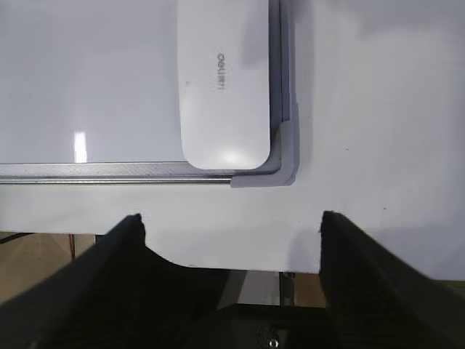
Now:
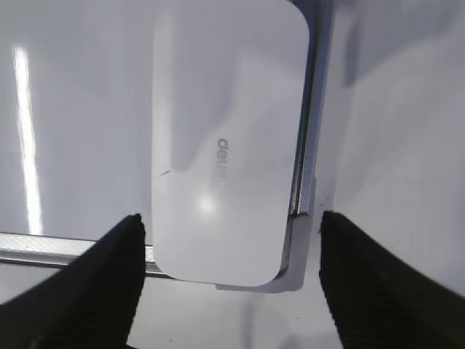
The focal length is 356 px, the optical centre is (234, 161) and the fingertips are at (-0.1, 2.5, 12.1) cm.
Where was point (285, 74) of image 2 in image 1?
out of view
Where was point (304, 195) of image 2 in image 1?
[287, 106]
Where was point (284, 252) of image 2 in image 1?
[275, 150]
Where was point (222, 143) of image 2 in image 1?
[221, 56]
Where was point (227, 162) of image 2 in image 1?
[225, 70]
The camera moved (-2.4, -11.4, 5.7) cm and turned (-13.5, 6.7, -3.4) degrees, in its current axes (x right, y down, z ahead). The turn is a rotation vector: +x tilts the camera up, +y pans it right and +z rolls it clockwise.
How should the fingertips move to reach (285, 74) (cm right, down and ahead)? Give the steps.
Same point in image 1: out of view, so can't triangulate
Depth ≈ 14.2 cm
Right of the camera = (x - centre x) · depth / focal length = (285 - 234) · 14.2 / 356 = 2.0 cm
Down from the camera = (y - centre y) · depth / focal length = (74 - 161) · 14.2 / 356 = -3.5 cm
From the fingertips = (right, down, depth) - fingertips = (2.0, -3.5, 14.2) - (-0.1, 2.5, 12.1) = (2.1, -6.0, 2.1) cm
Between the fingers? no
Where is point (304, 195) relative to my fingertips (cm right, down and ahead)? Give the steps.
Same point in image 1: (287, 106)
Lens distortion: small
Without the rotation = (287, 106) rotated by (13.5, -6.7, 3.4) degrees = (253, 19)
Parallax in y = 19 - 195 = -176 px
Pixels from centre = 19 - 161 = -142 px
Depth = (focal length · move down - pixels from centre · move ahead) / parallax = (356 · (-11.4) - (-142) · 5.7) / (-176) = (-4058.4 - (-809.4)) / (-176) = -3249 / (-176) = 18.5 cm
Right of the camera = (x - centre x) · depth / focal length = (304 - 234) · 18.5 / 356 = 3.6 cm
Down from the camera = (y - centre y) · depth / focal length = (195 - 161) · 18.5 / 356 = 1.8 cm
From the fingertips = (right, down, depth) - fingertips = (3.6, 1.8, 18.5) - (-0.1, 2.5, 12.1) = (3.7, -0.7, 6.4) cm
Between the fingers? no
